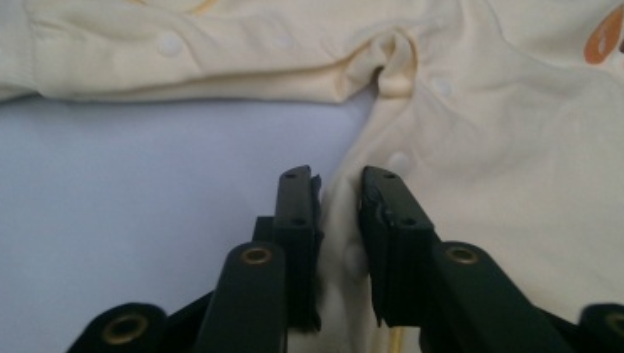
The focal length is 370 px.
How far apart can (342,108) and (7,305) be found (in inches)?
5.07

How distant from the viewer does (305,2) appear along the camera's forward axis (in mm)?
161

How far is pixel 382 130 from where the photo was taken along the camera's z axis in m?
0.114

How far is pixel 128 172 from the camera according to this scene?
125 mm

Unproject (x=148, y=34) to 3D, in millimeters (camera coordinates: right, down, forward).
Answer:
(-57, -50, 126)

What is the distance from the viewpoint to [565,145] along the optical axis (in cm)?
15.7

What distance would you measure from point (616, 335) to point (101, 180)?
137mm

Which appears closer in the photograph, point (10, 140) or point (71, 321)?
point (71, 321)

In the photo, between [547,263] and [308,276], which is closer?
[308,276]

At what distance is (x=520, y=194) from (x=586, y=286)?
0.034 m

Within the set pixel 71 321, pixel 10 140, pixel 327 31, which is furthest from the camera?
pixel 327 31

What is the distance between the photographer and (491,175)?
0.126 metres

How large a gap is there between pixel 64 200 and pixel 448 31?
15.8 cm

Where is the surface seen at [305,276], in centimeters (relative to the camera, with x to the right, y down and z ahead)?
(-0.1, 2.0, 7.4)

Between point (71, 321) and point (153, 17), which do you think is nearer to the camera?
point (71, 321)

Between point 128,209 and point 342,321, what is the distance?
0.259 feet

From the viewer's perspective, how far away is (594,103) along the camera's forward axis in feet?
0.562

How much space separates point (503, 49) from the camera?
155 millimetres

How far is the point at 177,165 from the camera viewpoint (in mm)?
129

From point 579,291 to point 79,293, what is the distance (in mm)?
148

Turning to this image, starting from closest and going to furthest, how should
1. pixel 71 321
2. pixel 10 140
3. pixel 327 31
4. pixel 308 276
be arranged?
pixel 308 276 → pixel 71 321 → pixel 10 140 → pixel 327 31

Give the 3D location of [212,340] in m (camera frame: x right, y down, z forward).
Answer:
(-0.014, 0.022, 0.050)

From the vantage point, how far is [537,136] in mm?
148
